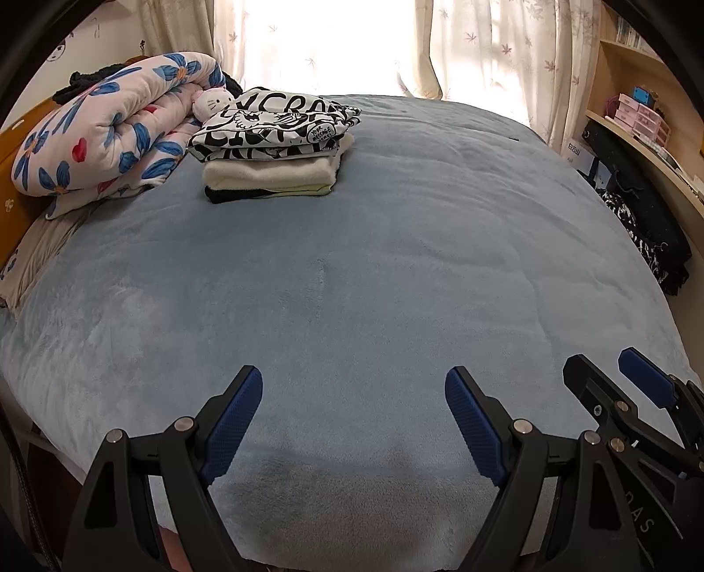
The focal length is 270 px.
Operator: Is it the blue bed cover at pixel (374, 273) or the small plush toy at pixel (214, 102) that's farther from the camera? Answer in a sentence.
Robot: From the camera's viewpoint, the farther of the blue bed cover at pixel (374, 273) and the small plush toy at pixel (214, 102) is the small plush toy.
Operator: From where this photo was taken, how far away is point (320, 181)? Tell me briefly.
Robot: Point (320, 181) appears at a camera distance of 39.6 cm.
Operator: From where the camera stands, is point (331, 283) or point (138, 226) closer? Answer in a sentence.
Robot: When point (331, 283) and point (138, 226) are compared by distance to the camera, the closer is point (331, 283).
